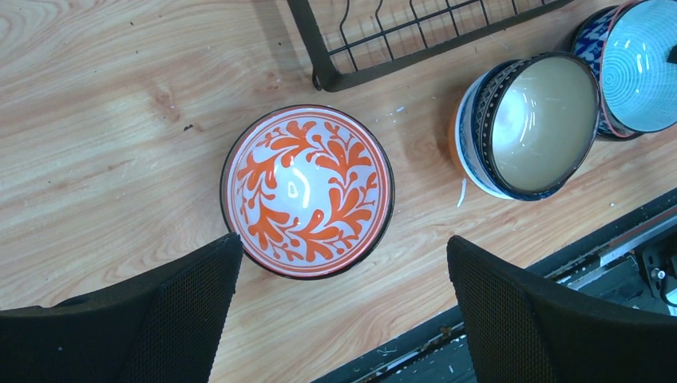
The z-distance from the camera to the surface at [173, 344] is 91 mm.
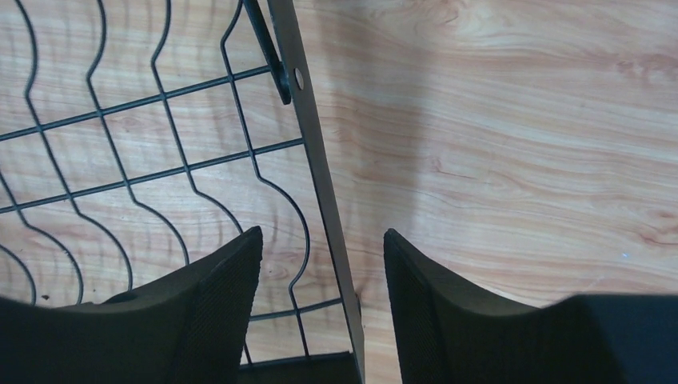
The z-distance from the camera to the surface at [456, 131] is 182 mm.
